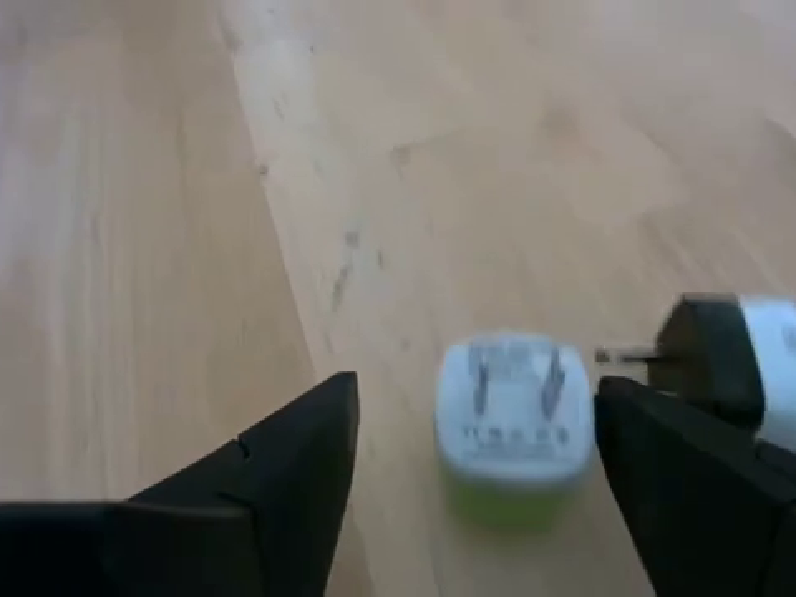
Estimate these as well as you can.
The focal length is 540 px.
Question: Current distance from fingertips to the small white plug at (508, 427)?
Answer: 1.8 centimetres.

